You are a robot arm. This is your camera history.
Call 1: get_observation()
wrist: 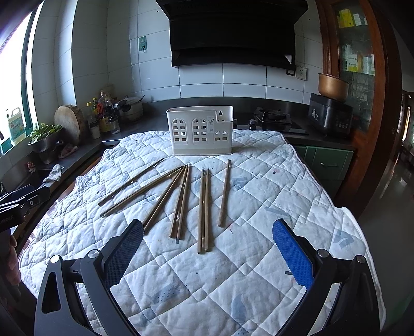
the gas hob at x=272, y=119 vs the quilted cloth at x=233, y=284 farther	the gas hob
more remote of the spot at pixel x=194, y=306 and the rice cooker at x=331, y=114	the rice cooker at x=331, y=114
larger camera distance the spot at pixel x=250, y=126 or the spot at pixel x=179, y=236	the spot at pixel x=250, y=126
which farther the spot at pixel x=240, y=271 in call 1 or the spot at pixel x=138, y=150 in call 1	the spot at pixel x=138, y=150 in call 1
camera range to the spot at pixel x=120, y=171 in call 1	44.4cm
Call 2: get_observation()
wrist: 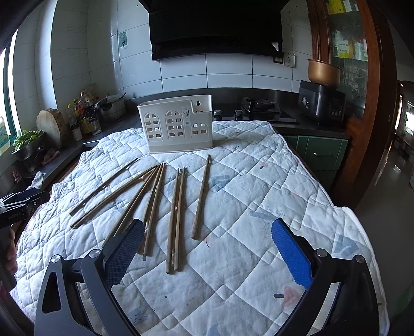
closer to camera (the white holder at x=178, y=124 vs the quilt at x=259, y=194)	the quilt
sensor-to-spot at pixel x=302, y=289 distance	13.6cm
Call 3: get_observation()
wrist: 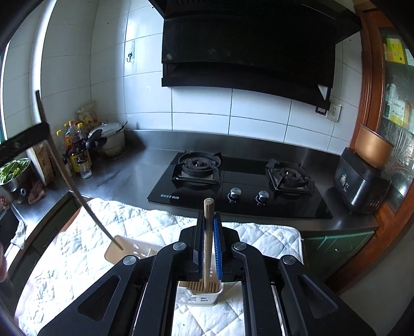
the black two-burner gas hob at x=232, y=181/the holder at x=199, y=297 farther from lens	the black two-burner gas hob
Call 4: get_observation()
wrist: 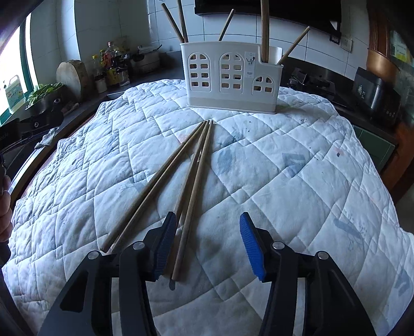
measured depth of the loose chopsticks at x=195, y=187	17.3cm
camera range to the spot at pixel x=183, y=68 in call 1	100.7cm
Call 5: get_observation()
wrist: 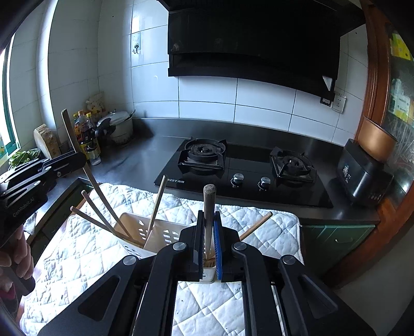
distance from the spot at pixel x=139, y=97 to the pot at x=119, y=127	24.7cm
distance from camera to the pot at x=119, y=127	81.7cm
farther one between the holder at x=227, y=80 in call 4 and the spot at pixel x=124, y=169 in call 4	the holder at x=227, y=80 in call 4
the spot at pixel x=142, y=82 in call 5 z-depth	82.5cm
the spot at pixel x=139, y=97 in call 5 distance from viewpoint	89.0cm
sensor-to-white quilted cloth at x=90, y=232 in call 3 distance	37.8cm
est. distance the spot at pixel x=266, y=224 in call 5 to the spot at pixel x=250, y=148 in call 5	55.0cm
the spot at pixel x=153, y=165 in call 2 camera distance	39.5cm
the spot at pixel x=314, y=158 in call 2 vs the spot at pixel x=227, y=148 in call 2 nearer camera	the spot at pixel x=227, y=148 in call 2
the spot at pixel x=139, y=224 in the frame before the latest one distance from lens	14.7cm
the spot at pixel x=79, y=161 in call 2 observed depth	46.1cm
